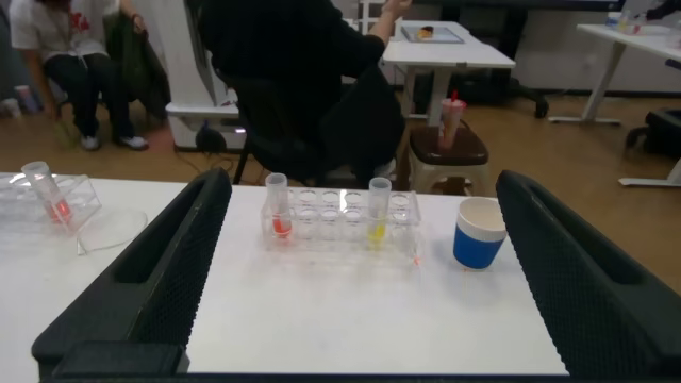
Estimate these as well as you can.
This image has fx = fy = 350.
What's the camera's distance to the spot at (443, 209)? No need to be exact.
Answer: 25in
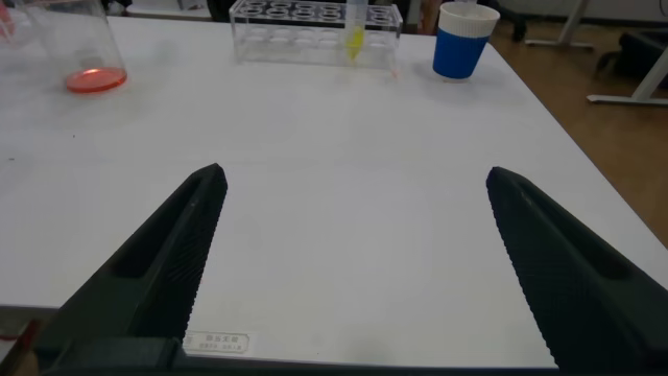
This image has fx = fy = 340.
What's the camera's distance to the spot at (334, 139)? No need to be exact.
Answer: 15in
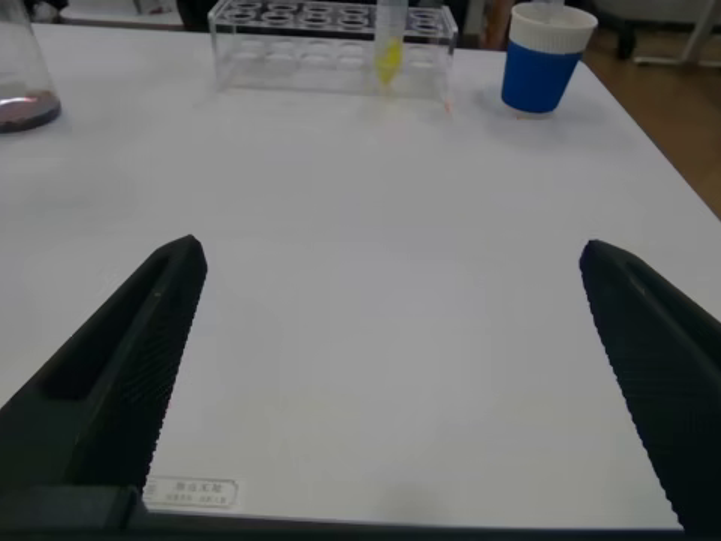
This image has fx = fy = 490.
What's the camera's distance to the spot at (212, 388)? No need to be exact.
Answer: 10in
